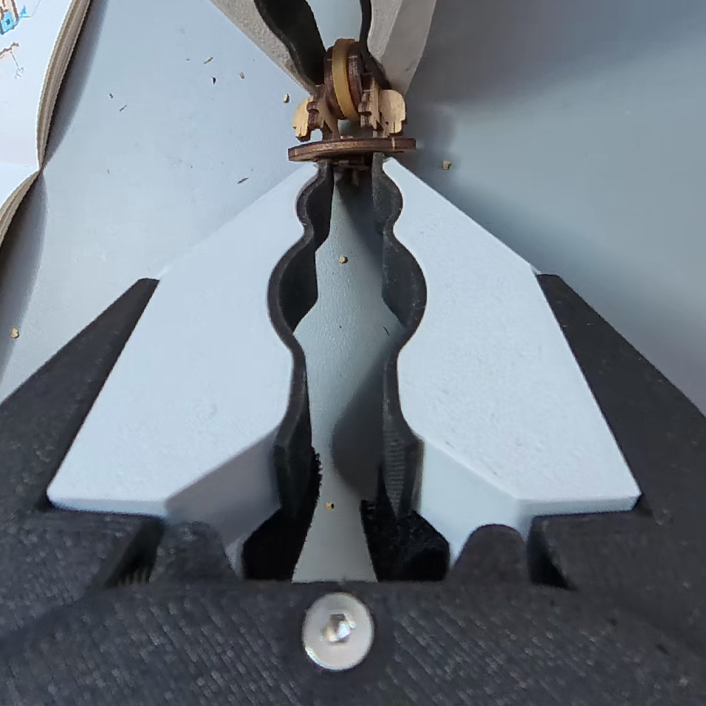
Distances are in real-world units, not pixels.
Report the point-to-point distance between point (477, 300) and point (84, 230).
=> roughly 135 mm
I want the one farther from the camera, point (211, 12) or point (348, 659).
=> point (211, 12)
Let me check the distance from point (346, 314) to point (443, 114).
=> roughly 58 mm
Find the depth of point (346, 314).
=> roughly 152 mm
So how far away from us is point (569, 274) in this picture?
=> roughly 136 mm
